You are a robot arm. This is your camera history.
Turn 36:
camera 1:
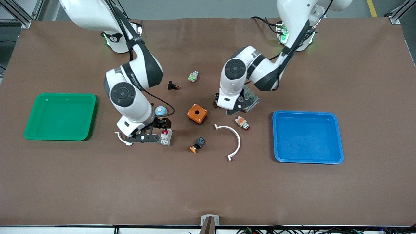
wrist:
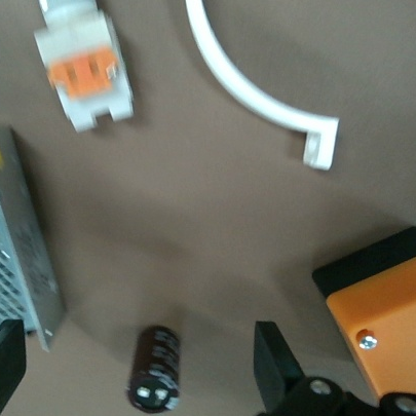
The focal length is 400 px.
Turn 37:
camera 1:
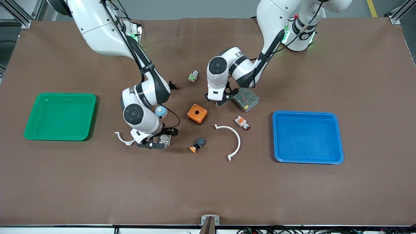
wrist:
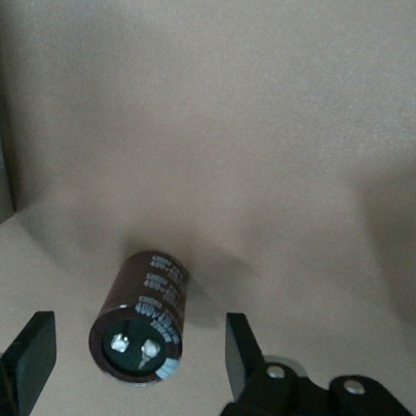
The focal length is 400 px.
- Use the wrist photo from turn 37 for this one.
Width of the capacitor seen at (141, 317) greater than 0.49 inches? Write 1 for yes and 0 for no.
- 1
